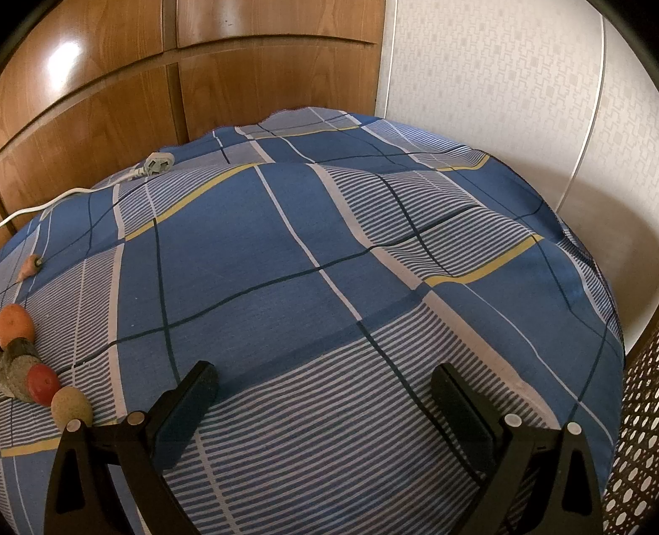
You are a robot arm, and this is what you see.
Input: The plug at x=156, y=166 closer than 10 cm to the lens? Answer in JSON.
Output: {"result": false}
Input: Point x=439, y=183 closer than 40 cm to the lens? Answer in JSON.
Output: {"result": true}
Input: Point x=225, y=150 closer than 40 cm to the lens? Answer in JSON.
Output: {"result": true}
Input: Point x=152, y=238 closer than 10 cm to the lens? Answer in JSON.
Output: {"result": false}
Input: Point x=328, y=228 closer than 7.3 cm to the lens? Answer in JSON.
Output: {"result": false}
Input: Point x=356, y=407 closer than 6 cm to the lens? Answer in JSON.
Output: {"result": false}
